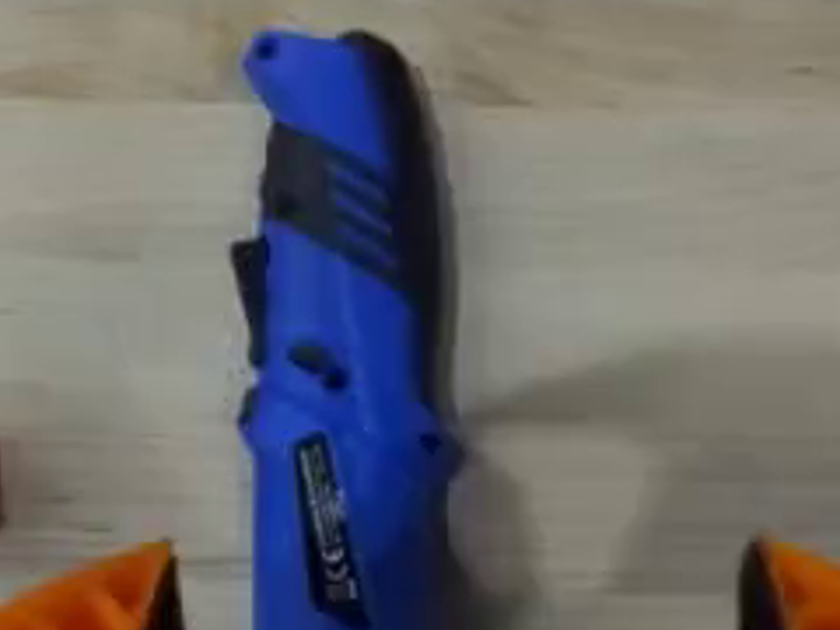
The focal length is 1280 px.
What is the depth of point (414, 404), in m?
0.331
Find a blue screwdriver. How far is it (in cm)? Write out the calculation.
Position in the image: (337, 264)
Edge pixels: (254, 462), (457, 451)
Span in pixels = sqrt((457 - 254)^2 + (462 - 451)^2) = 203 px
Actual span: about 5.3 cm
Distance = focal length * actual span / span in pixels = 1280 * 5.3 / 203 = 33.4 cm
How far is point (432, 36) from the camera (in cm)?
36.4
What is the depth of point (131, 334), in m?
0.369
